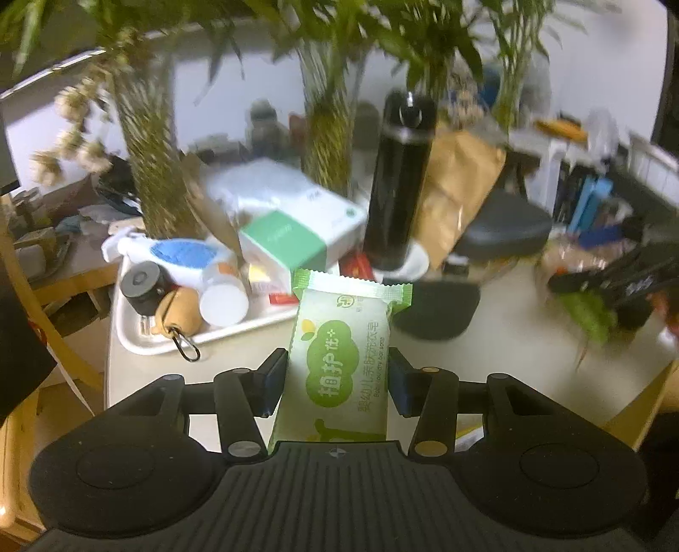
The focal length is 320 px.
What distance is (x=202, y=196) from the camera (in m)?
0.39

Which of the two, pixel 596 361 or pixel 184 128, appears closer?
pixel 596 361

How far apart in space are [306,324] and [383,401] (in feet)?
0.16

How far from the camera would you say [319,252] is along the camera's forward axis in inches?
13.36

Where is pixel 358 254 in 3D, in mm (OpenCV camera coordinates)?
(31, -40, 439)

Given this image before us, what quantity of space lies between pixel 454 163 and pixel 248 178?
1.020ft

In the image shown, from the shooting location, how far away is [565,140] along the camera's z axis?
0.59m

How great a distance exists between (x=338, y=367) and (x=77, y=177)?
102.5cm

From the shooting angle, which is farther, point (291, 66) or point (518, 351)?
point (291, 66)

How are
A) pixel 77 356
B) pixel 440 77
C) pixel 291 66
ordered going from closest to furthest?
pixel 440 77 → pixel 77 356 → pixel 291 66

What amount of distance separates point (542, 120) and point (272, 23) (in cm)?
71.9

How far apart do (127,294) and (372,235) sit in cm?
32.1

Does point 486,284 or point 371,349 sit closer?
point 371,349

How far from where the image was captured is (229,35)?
0.31 metres

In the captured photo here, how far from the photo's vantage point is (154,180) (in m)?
0.36

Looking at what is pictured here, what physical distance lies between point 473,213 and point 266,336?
315 mm

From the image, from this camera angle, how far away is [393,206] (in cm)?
37.6

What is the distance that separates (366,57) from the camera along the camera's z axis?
34.9 cm

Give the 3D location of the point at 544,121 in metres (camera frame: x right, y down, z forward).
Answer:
(0.562, -0.436, 0.628)

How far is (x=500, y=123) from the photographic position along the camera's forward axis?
58.3cm

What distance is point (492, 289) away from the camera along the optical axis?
430mm

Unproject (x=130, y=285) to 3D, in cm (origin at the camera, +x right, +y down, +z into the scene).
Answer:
(-25.1, 0.4, 32.3)

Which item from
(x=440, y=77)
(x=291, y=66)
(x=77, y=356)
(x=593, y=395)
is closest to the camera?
(x=593, y=395)
